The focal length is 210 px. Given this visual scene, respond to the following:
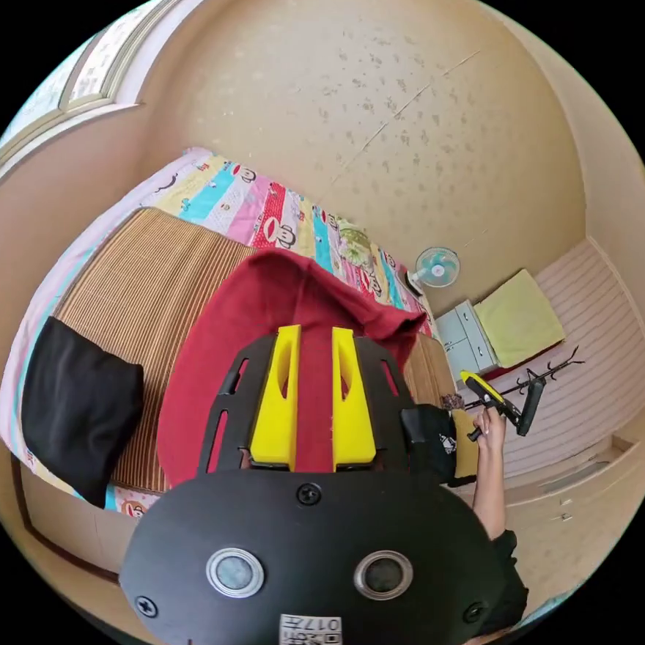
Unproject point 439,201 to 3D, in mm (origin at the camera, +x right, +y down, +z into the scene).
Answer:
(1063, -1109, 1529)

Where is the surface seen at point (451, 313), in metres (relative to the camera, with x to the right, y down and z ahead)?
(1.809, -0.148, 2.581)

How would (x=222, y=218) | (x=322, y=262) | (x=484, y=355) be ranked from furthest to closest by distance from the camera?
(x=484, y=355) > (x=322, y=262) > (x=222, y=218)

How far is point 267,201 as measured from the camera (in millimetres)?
1169

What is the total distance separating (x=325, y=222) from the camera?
1.479 m

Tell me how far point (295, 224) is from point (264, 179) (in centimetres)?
52.0

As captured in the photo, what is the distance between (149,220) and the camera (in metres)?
0.598

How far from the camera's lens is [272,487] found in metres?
0.044

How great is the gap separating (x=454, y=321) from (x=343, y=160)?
7.753 feet

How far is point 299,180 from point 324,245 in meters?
0.667

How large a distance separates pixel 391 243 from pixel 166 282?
6.319ft

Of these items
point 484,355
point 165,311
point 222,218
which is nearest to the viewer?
point 165,311

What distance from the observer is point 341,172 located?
4.516ft

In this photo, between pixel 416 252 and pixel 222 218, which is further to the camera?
pixel 416 252

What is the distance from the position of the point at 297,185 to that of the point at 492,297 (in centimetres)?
283.1

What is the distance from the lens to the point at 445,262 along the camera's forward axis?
1.664 metres

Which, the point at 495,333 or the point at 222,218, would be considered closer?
the point at 222,218

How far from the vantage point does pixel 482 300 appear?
8.382ft

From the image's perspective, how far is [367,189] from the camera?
1491mm

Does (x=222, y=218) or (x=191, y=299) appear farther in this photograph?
(x=222, y=218)

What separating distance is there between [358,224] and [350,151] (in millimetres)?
658

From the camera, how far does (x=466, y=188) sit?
53.99 inches

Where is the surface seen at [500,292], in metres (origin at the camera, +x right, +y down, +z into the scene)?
(2.481, -0.448, 2.236)
